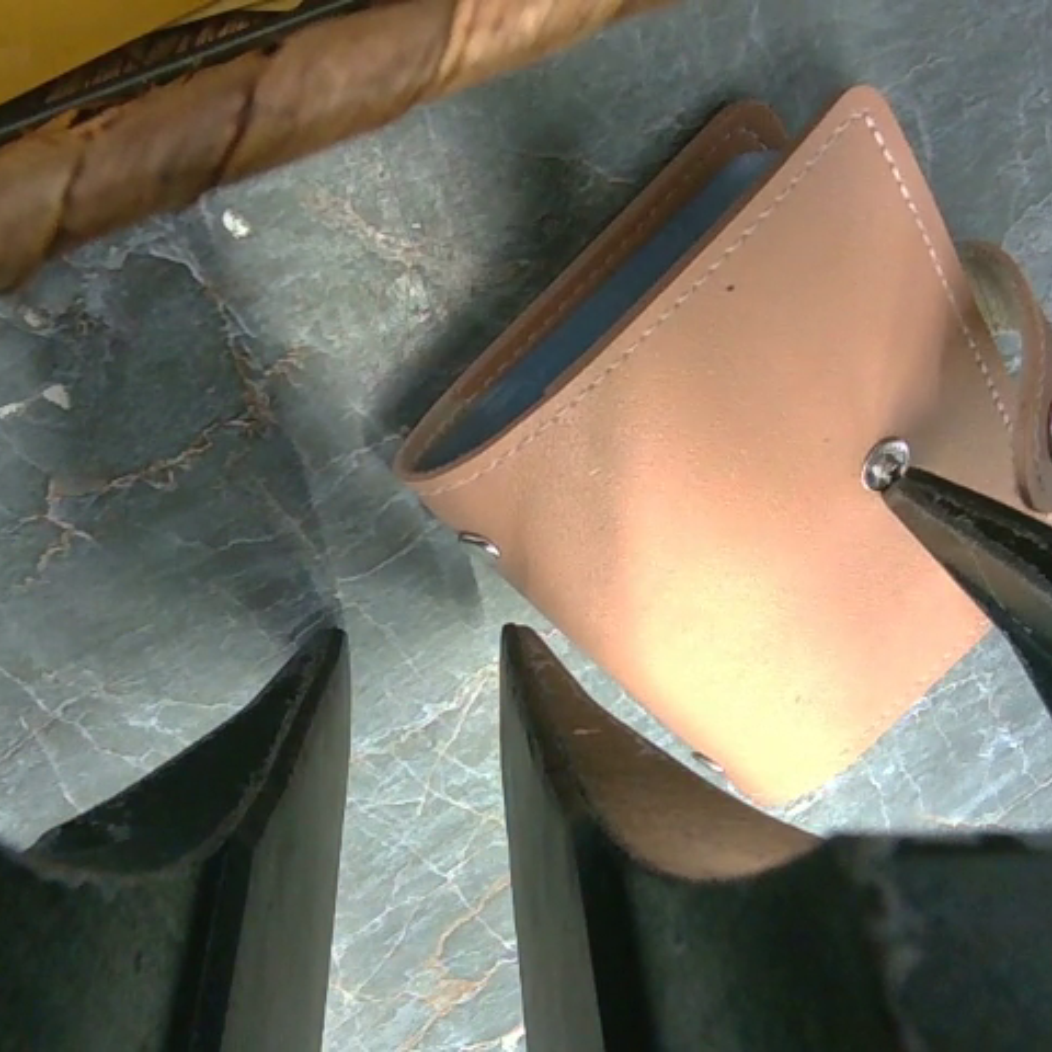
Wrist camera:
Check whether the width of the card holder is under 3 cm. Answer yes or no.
no
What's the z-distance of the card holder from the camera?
12.6 cm
